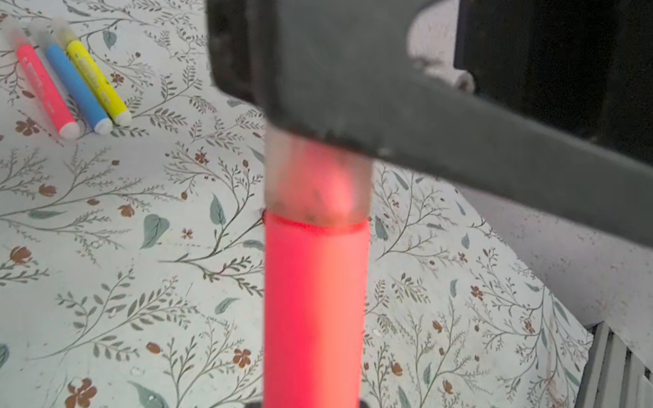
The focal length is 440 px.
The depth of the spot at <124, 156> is 369 mm.
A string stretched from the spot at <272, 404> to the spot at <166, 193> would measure 329 mm.
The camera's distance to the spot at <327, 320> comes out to 64 mm.
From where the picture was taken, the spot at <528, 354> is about 507 mm away.
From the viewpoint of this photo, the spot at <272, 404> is 70 mm away.
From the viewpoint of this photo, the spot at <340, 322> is 65 mm away.
